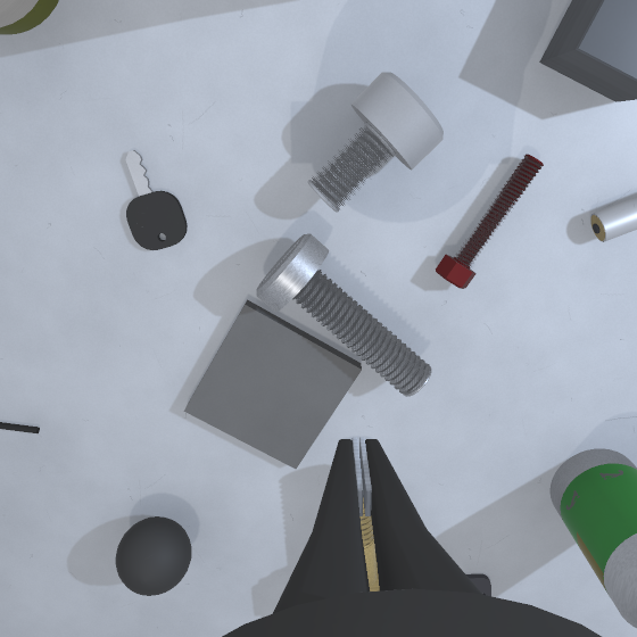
(1) From where the camera stands, is the block at pixel <597, 47> or the tile at pixel <272, 386> closer? Return JSON.
Solution: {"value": "block"}
(2) Estimate the camera's range to the ball at pixel <154, 555>. Measure in centimeters. Round it. Return JSON.
Solution: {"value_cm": 29}
(3) the depth at the point at <309, 337> in centimeters? Round it. Return JSON.
Solution: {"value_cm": 29}
(4) How far apart, point to point, are the point at <309, 337> and the key at pixel <152, 211> in centimeters? Round it. Return JSON.
Solution: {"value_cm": 10}
(5) Please report the distance between the lens and the key at pixel <152, 211>. Measure in centimeters. Round it. Return JSON.
Solution: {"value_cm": 27}
(6) What's the range from the camera to the bolt at pixel <341, 314> in centimeters? Round it. Return JSON.
Solution: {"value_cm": 26}
(7) In terms of depth, which comes first from the camera: the point at <270, 440> or the point at <357, 598>? Return JSON.
Solution: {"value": "point at <357, 598>"}
(8) How far does the point at <344, 306> lie from the point of view of this shot in centimeters? Round it. Return JSON.
Solution: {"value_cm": 26}
